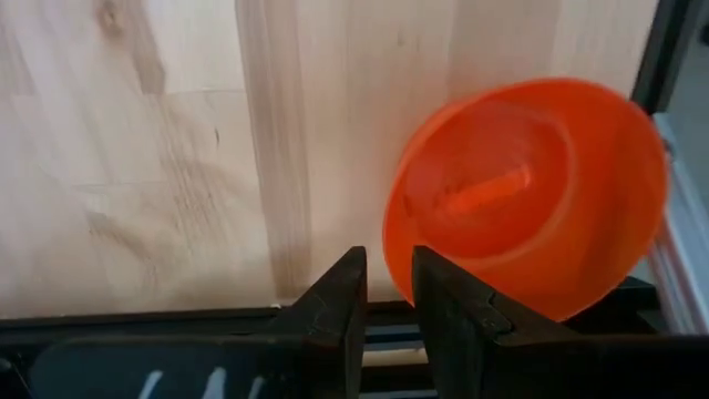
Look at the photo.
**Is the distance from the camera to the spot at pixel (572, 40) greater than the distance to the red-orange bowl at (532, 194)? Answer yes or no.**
no

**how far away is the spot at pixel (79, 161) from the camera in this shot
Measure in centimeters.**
around 17.3 cm

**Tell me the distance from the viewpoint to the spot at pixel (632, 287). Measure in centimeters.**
around 18.2 cm

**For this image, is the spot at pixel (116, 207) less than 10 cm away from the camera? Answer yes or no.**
no

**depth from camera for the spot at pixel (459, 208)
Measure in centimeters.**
around 19.9 cm

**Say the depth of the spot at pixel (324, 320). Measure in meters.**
around 0.062 m

